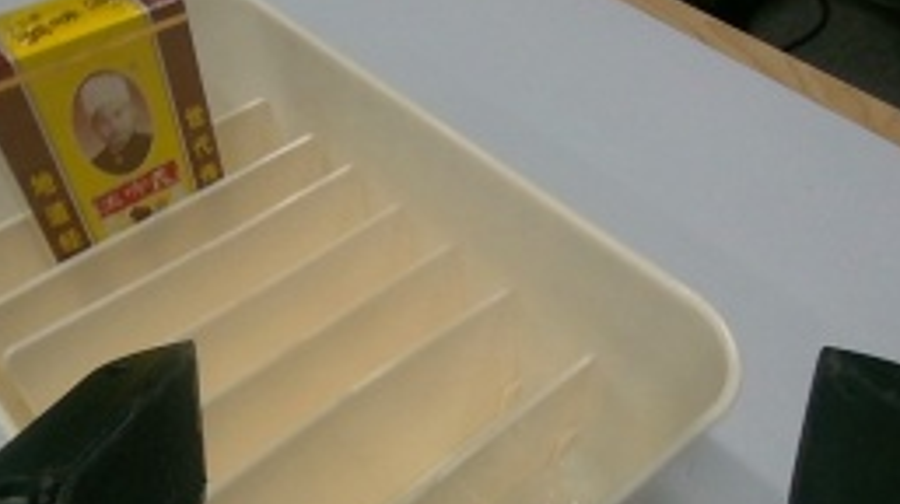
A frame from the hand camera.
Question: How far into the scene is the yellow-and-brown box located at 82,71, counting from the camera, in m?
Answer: Its depth is about 0.195 metres.

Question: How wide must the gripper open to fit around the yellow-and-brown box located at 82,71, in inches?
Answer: roughly 2.2 inches

